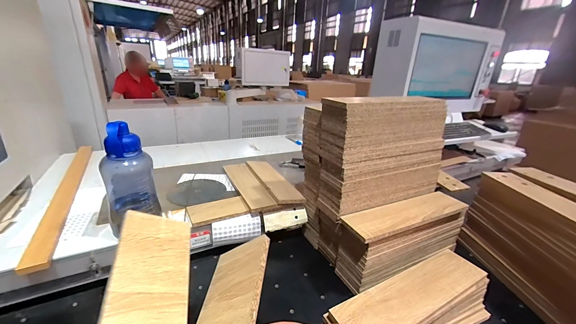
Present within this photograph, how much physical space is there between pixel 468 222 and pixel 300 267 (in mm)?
543

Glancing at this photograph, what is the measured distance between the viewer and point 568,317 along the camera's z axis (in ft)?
1.67

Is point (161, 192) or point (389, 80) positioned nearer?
point (161, 192)

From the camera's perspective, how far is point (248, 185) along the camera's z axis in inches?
32.66

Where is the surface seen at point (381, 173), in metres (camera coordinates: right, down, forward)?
(0.234, 0.028, 0.631)

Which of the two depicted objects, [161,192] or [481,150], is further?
[481,150]

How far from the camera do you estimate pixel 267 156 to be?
114.8 centimetres

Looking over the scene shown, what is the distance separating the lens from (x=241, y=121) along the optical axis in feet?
8.16

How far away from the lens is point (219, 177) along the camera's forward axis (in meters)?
0.92

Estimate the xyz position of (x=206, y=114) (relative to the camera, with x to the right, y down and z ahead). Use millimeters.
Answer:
(-744, -434, 2302)

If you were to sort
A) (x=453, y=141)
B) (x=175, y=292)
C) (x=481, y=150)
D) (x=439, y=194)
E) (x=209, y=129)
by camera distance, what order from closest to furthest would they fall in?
(x=175, y=292), (x=439, y=194), (x=453, y=141), (x=481, y=150), (x=209, y=129)

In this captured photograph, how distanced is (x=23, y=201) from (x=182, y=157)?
1.555ft

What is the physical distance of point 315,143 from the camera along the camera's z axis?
0.66 m

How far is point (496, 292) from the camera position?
619 mm

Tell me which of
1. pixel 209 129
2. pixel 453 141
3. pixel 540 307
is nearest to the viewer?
pixel 540 307

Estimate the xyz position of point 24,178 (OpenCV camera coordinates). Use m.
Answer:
(-0.798, 0.051, 0.761)

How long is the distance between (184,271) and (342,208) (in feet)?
1.27

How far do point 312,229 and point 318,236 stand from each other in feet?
0.10

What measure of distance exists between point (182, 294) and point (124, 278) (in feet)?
0.24

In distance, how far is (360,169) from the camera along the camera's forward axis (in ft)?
1.95

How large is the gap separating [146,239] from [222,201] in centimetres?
40.8

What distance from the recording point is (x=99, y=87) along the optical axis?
180.8 centimetres
